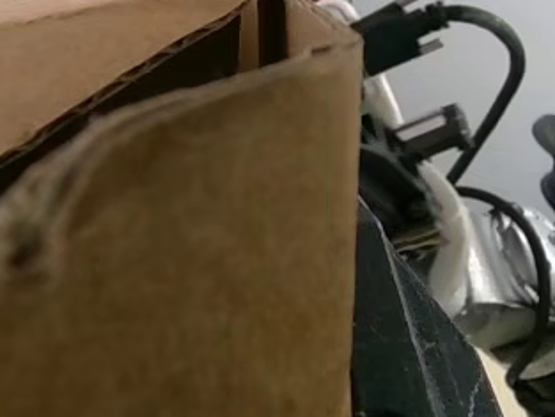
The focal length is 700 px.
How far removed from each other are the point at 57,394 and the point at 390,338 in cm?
3.1

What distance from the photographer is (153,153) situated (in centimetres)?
5.4

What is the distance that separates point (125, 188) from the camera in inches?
2.10

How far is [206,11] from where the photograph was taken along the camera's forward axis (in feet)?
0.200

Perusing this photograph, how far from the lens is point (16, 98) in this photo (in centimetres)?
5.9

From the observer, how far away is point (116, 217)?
5.3cm

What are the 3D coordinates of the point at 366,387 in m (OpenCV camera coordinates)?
(0.008, 0.016, 0.065)

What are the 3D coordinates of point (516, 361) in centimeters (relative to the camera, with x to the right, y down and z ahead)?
(10.6, 6.7, 32.7)

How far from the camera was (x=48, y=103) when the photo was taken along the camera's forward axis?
0.194ft

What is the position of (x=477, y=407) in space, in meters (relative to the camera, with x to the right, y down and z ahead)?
(0.019, 0.019, 0.070)

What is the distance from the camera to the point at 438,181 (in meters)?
0.241

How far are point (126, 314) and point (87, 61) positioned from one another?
0.074 feet

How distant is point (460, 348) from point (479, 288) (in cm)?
22.4

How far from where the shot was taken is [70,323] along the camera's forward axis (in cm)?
5.3

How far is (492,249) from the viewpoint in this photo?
31.4 cm
